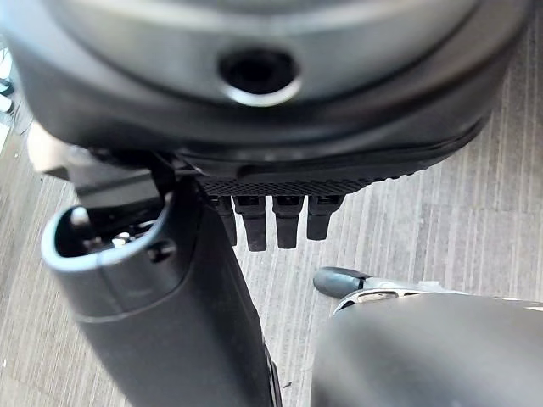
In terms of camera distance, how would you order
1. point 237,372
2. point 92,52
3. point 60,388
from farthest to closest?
1. point 60,388
2. point 237,372
3. point 92,52

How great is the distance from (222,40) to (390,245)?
63.1cm

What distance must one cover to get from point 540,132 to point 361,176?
28.49 inches

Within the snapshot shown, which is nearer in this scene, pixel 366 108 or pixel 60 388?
pixel 366 108

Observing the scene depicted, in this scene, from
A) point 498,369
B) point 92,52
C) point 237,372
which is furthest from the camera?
point 498,369

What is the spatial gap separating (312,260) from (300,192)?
571 millimetres

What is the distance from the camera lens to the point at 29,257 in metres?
1.04

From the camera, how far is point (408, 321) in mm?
113

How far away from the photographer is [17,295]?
1057 millimetres

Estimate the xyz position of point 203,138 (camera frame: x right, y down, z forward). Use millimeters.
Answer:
(-15, -16, 55)

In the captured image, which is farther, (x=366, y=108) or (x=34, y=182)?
(x=34, y=182)

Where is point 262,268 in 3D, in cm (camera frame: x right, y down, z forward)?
(-2.2, 14.7, 68.2)

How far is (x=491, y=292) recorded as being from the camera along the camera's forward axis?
21.01 inches

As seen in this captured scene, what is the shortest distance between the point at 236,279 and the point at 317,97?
54 millimetres

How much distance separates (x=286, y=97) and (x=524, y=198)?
0.71 m

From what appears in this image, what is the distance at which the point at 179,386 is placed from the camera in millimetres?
66

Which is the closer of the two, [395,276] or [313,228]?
[313,228]

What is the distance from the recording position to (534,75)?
1.784 ft

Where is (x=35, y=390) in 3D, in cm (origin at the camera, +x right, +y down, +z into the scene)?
(-90.1, 67.6, 96.1)

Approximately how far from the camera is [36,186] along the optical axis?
3.433ft

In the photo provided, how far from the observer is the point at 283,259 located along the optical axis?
0.67 m

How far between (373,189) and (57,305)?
1144 mm

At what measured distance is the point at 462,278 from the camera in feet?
1.81
